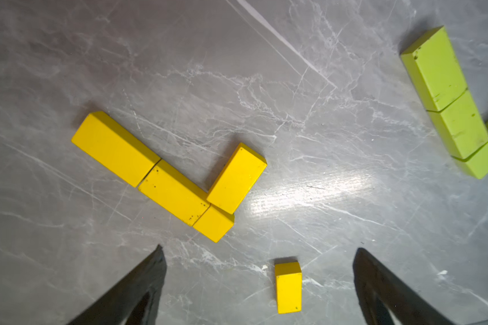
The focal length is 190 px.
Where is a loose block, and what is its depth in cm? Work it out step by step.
Pixel: (287, 287)
Edges: (275, 286), (302, 284)
Size in pixels = √((302 - 275)² + (286 - 284)²) = 27 px
Physical size ≈ 3.2 cm
Depth = focal length · physical size / size in pixels = 190 · 3.2 / 27 = 22.5 cm
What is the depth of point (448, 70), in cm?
16.4
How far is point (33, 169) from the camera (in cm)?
17.4
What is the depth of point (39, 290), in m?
0.214
